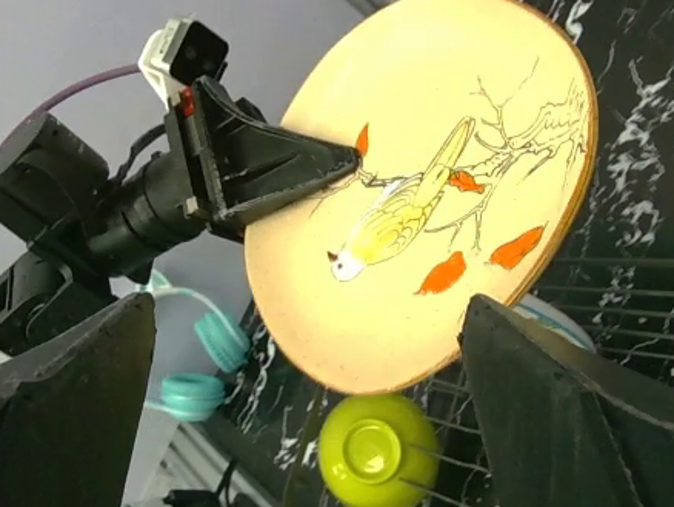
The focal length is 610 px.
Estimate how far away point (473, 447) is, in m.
0.549
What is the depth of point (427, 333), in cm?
25.1
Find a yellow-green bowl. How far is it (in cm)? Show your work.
Position in the image: (376, 444)
Endpoints: (317, 456), (437, 456)
Size in the image = 437 − 317 = 120 px
Real size ≈ 10.3 cm
Depth = focal length × real size / size in the image = 610 × 10.3 / 120 = 52.4 cm
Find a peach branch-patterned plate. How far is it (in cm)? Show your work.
Position in the image: (462, 97)
Endpoints: (289, 358), (541, 14)
Size in the image = √((541 − 289)² + (358 − 14)²) = 426 px
Real size ≈ 18.8 cm
Depth = focal length × real size / size in the image = 610 × 18.8 / 426 = 26.9 cm
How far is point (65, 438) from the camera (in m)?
0.097
